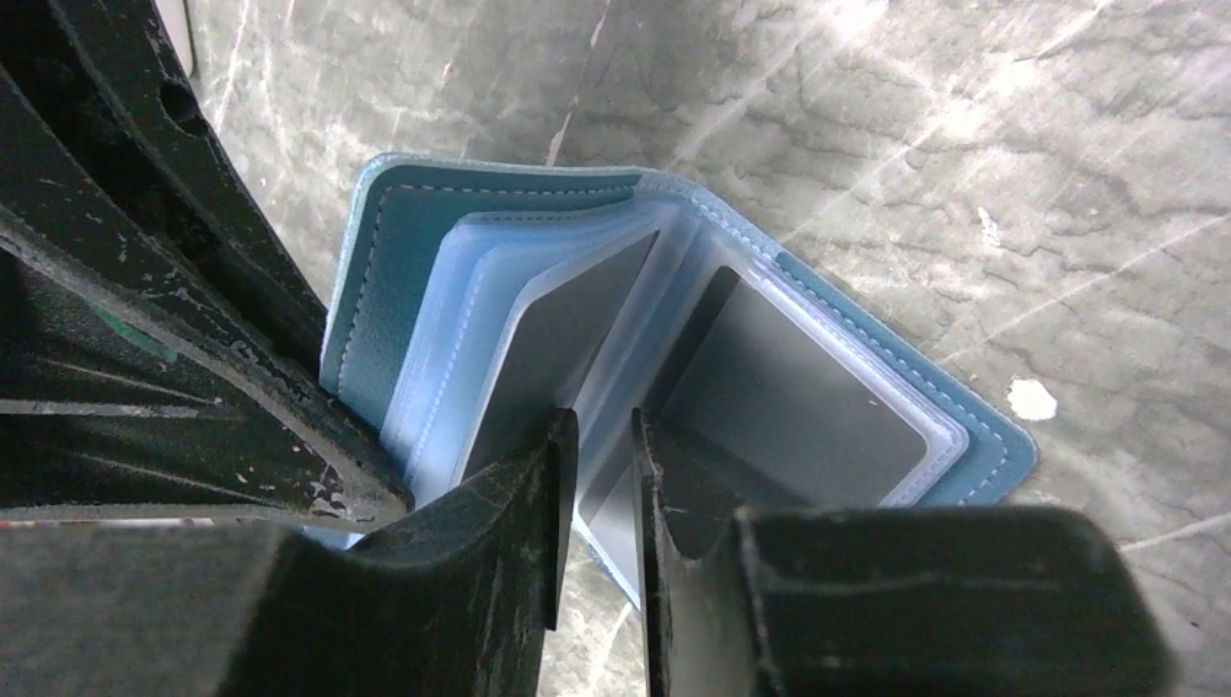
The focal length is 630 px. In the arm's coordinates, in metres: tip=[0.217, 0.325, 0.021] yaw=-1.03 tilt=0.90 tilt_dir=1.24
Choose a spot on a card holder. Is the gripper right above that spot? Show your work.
Card holder: pixel (549, 289)
Spot straight below the gripper: (628, 413)
Error right in the image ≈ 0.019 m (measured parallel to the ground, though from here the point appears left of the landing spot)
Error up in the image ≈ 0.038 m
Image right, in the arm's axes = (cos(yaw), sin(yaw)) = (cos(-1.03), sin(-1.03)) = (0.515, -0.857)
Image up, in the arm's axes = (-sin(yaw), cos(yaw)) = (0.857, 0.515)
Move = error right · image right + error up · image up = 0.019 · (0.515, -0.857) + 0.038 · (0.857, 0.515) = (0.042, 0.003) m
New position = tip + move = (0.217, 0.325) + (0.042, 0.003) = (0.259, 0.328) m
Distance to move = √(0.042² + 0.003²) = 0.042 m
Lined up (within 0.02 m)? 0.042 ≥ 0.02, so no
